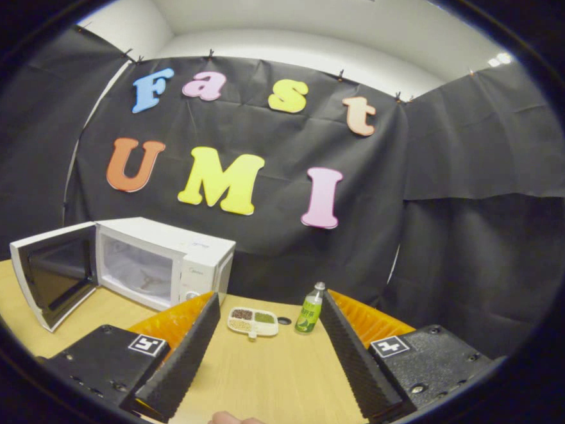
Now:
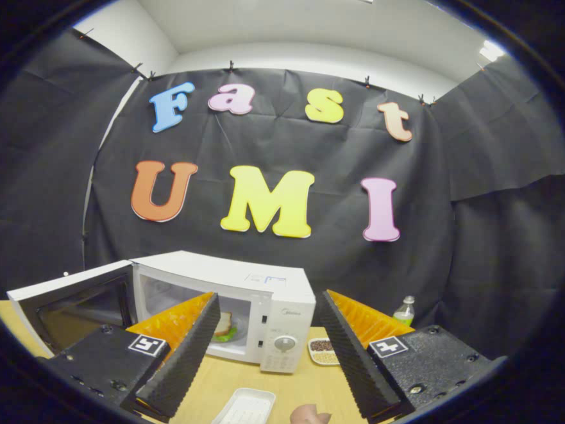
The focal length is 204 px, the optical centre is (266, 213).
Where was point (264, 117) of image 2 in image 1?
[230, 103]
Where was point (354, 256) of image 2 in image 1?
[292, 238]
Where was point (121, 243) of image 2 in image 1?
[95, 210]
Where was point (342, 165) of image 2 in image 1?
[294, 152]
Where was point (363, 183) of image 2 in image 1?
[310, 171]
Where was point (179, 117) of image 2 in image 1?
[156, 100]
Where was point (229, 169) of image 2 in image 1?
[191, 149]
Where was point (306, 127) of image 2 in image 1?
[267, 115]
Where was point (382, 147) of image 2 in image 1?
[338, 139]
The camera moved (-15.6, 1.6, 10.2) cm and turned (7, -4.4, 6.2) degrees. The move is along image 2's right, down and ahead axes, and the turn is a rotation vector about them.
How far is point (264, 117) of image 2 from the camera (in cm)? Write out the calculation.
Match in image 1: (230, 103)
Lens distortion: too large to triangulate
Depth ≈ 82.0 cm
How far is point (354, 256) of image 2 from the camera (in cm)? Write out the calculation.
Match in image 1: (292, 238)
Lens distortion: too large to triangulate
Depth ≈ 73.2 cm
